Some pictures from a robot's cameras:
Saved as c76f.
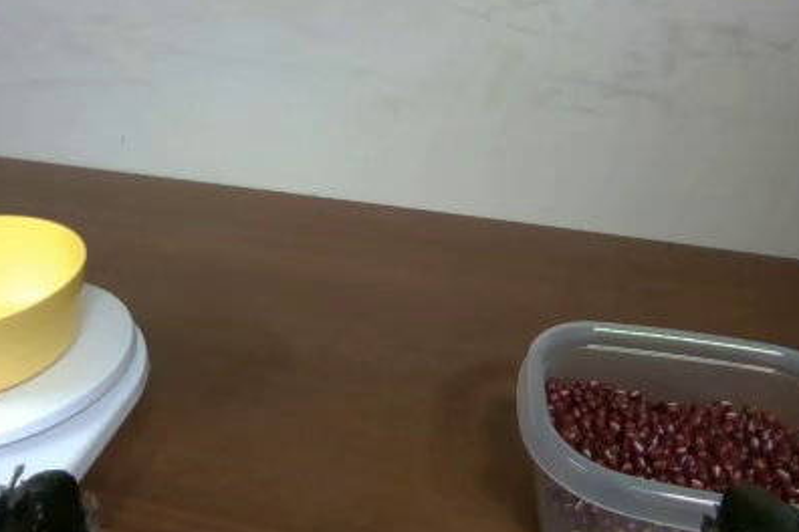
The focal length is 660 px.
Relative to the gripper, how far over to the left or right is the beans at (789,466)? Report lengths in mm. 176 mm to the right
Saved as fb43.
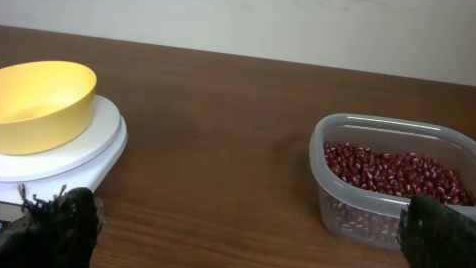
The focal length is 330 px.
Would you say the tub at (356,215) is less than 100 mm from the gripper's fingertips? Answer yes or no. No
